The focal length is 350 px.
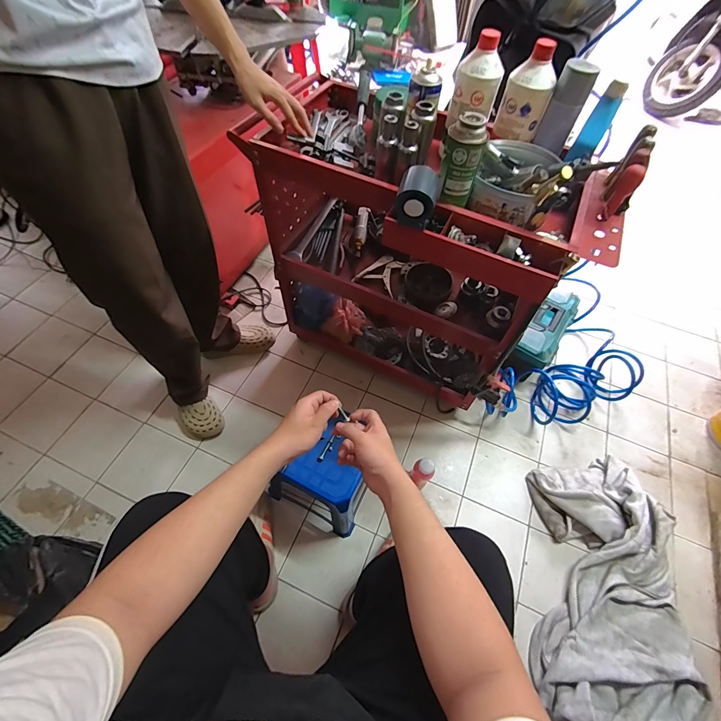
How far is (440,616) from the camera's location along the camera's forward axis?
393 millimetres

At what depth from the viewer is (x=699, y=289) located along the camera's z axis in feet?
5.48

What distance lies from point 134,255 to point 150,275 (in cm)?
5.0

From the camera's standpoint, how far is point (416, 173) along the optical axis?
547 mm

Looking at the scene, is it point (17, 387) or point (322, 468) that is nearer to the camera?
point (322, 468)

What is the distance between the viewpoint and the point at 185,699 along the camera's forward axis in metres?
0.40

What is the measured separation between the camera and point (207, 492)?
1.527 feet

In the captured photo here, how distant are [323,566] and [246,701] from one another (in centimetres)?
62.0

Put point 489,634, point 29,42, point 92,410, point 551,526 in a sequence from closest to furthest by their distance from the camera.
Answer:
point 489,634 → point 29,42 → point 551,526 → point 92,410

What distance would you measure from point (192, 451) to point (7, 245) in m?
1.44

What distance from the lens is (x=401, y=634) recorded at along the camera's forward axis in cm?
45.3

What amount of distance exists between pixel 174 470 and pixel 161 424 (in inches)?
6.60

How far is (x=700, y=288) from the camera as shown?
5.497 feet

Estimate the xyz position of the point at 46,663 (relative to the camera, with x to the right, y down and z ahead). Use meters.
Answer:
(-0.242, 0.233, 0.271)

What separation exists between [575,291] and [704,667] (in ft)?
3.77

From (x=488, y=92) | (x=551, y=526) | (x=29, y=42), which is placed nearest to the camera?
(x=29, y=42)

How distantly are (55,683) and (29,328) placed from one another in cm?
157.0

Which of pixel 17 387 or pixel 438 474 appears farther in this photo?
pixel 17 387

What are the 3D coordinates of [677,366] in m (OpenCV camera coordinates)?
(1.225, 0.022, 1.362)

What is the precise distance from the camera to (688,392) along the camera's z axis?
1326 mm

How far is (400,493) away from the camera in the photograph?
49.8cm

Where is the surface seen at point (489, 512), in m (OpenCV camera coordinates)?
(0.386, 0.456, 1.054)

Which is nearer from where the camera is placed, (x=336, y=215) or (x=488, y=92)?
(x=488, y=92)
